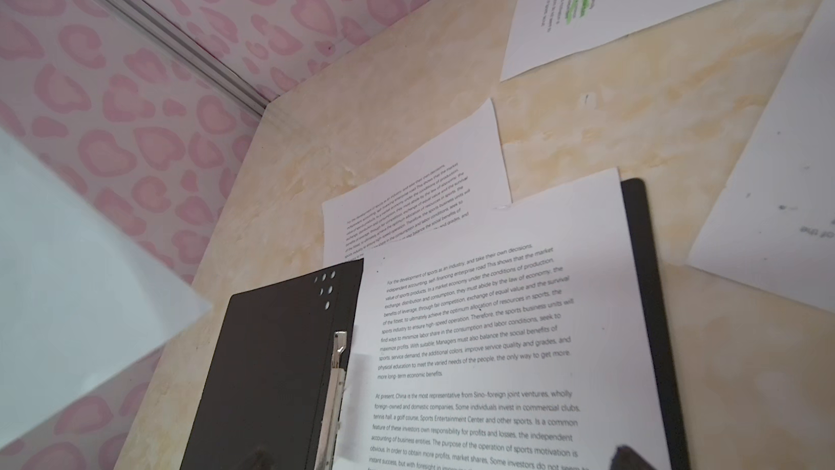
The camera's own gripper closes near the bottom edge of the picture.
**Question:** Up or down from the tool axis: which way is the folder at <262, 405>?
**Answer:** Down

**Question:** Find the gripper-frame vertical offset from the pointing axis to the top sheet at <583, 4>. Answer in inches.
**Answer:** Up by 5.5 in

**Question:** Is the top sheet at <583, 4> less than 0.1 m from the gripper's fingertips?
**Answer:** Nope

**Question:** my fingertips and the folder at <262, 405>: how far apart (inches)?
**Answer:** About 11.9 in

